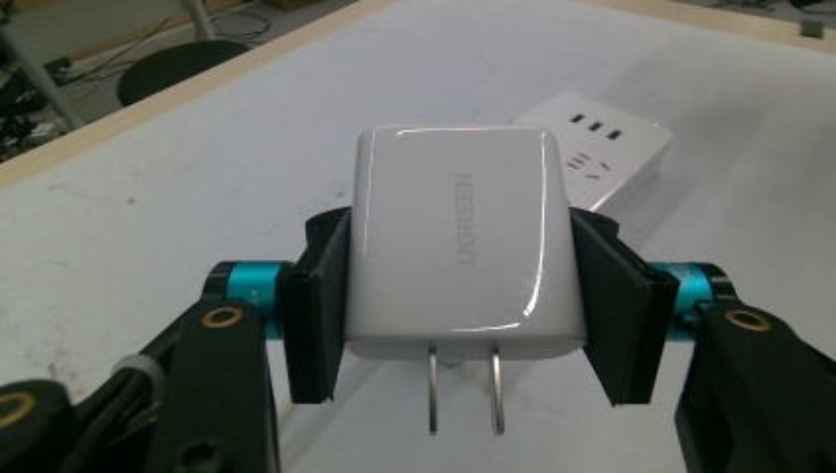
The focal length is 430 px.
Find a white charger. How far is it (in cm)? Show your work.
Position in the image: (466, 290)
Opposite edges: (349, 279), (576, 279)
Apparent span = 576 - 349 = 227 px
True span ≈ 4.7 cm
Distance from the camera = focal length · true span / apparent span = 430 · 4.7 / 227 = 8.9 cm
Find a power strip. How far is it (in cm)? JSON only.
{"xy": [610, 142], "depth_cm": 27.5}
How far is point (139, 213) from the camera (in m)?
0.291
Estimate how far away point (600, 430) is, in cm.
18.5
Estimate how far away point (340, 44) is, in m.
0.461
